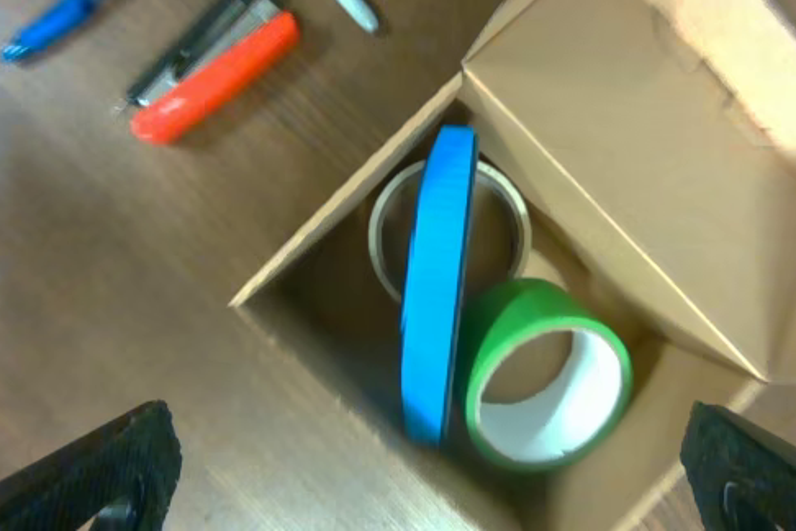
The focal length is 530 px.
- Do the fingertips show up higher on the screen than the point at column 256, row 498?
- yes
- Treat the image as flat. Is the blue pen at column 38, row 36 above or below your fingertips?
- above
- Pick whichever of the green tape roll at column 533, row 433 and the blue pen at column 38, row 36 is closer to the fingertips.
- the green tape roll
